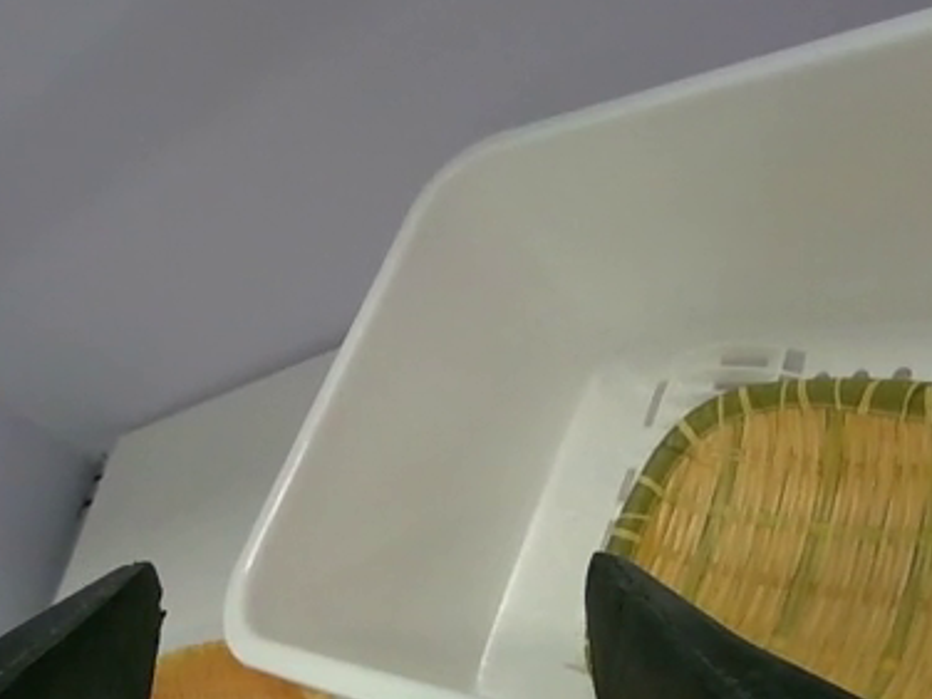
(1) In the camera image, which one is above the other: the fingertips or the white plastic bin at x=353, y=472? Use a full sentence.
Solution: The white plastic bin at x=353, y=472 appears above the fingertips in the camera image.
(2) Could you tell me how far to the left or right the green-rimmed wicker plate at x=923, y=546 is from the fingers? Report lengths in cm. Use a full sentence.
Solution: Seen from the wrist camera, the green-rimmed wicker plate at x=923, y=546 is offset from the fingertips by 19.9 cm right.
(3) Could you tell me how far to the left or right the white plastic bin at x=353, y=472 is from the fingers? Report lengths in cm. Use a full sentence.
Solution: Seen from the wrist camera, the white plastic bin at x=353, y=472 is offset from the fingertips by 1.8 cm left.
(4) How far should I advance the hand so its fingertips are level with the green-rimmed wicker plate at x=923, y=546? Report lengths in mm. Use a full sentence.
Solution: Depth-wise, along the approach, the green-rimmed wicker plate at x=923, y=546 lies in front of the fingers by 125 mm.
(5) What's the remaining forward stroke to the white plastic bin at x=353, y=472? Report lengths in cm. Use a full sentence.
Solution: Along the tool axis, the white plastic bin at x=353, y=472 sits beyond the tool tip by 20.3 cm.
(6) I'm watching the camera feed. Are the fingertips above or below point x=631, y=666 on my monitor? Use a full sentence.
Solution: In the image, the fingertips are above point x=631, y=666.
